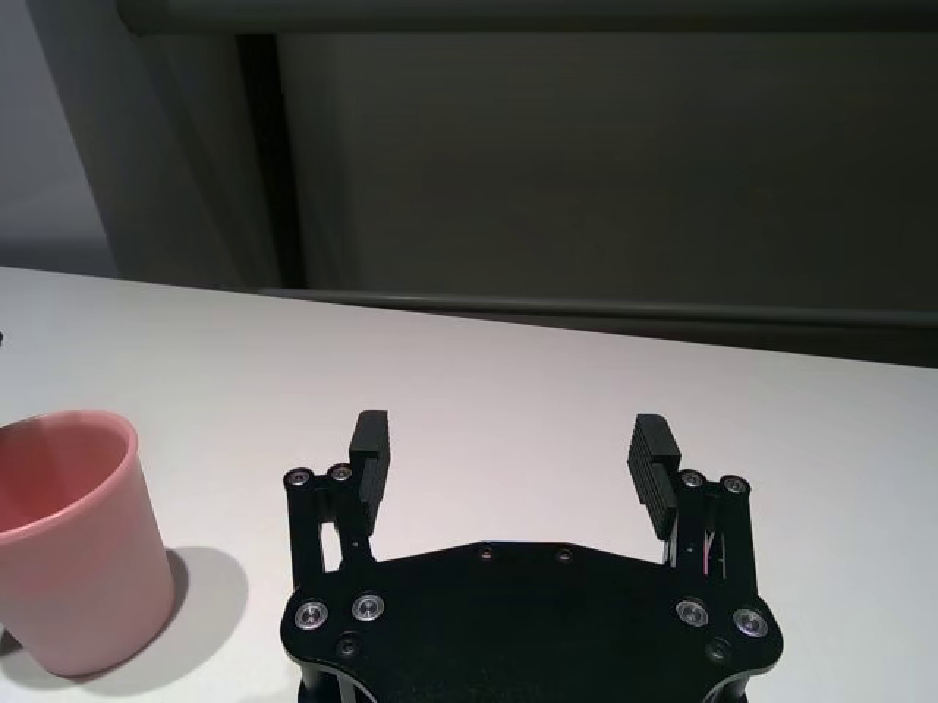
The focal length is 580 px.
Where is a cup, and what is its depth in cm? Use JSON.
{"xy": [66, 541], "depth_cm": 18.7}
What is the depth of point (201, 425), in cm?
35.8
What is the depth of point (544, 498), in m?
0.303
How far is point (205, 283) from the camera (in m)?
0.806
